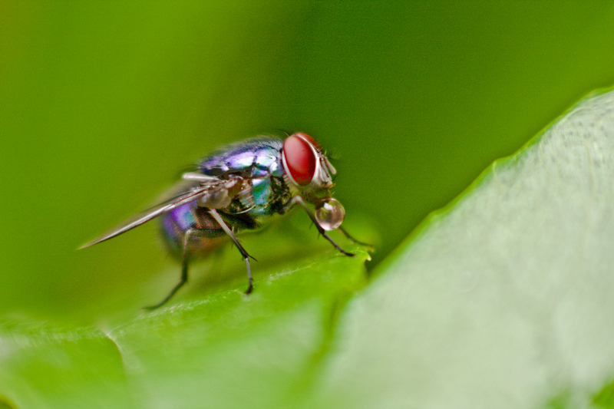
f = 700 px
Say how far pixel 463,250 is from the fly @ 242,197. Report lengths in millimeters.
13 millimeters

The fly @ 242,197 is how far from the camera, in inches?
1.1 inches

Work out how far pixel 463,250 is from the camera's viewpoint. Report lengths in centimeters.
1.8 centimeters

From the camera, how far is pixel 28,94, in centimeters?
2.9 centimeters

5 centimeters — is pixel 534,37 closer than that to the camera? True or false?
True

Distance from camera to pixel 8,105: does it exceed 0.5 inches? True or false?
True

